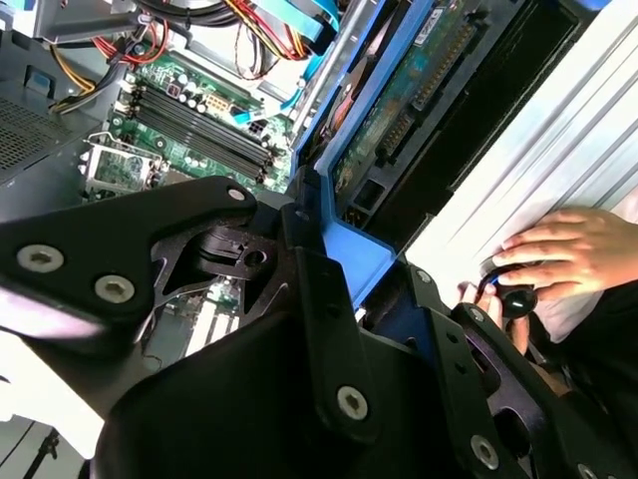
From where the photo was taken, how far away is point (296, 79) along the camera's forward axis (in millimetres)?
364

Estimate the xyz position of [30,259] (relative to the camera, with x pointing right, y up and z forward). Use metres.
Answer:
(-0.047, -0.004, 0.063)

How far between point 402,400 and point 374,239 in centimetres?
5.7

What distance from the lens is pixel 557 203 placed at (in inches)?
17.33

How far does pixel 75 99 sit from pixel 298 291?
36.0 cm

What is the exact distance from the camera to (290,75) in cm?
36.2

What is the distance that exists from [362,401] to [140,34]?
358 millimetres

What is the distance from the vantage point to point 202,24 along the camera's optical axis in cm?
30.1

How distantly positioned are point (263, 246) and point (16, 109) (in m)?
0.350

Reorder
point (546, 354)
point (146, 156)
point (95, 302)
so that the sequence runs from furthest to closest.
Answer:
point (546, 354), point (146, 156), point (95, 302)

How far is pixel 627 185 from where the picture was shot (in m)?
0.428

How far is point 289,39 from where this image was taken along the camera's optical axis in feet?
0.957

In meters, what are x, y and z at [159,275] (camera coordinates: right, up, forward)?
(-0.036, -0.009, 0.090)

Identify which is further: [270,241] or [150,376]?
[270,241]

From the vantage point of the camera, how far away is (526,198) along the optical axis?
1.437 ft

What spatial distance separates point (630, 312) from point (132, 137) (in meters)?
0.844

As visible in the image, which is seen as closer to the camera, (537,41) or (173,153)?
(537,41)

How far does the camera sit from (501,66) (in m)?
0.106

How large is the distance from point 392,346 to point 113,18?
0.309m

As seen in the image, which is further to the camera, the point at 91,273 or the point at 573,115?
the point at 573,115

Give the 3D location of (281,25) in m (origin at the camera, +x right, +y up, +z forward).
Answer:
(-0.026, 0.155, 0.286)

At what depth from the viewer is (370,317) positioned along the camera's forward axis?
130 mm

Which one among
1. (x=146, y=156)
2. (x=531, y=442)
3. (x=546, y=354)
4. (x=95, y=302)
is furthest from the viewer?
(x=546, y=354)
